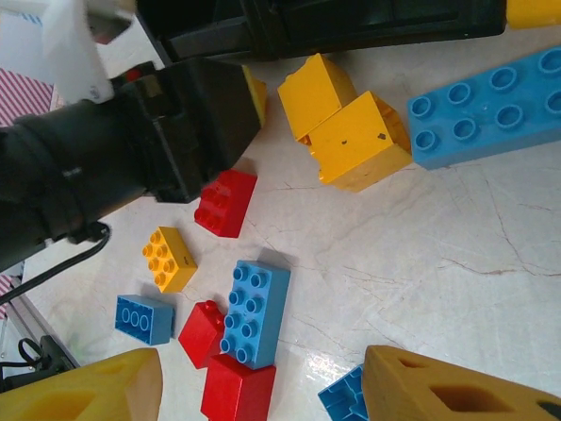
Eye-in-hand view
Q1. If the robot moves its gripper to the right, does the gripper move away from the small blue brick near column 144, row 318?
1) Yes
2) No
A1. 1) Yes

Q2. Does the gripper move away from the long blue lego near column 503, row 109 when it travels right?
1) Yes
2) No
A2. 2) No

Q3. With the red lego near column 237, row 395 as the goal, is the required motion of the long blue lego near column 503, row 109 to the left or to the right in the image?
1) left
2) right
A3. 1) left

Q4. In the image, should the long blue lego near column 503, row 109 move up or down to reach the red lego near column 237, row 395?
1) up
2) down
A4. 2) down

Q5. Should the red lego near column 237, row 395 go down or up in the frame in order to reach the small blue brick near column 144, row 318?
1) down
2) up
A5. 2) up

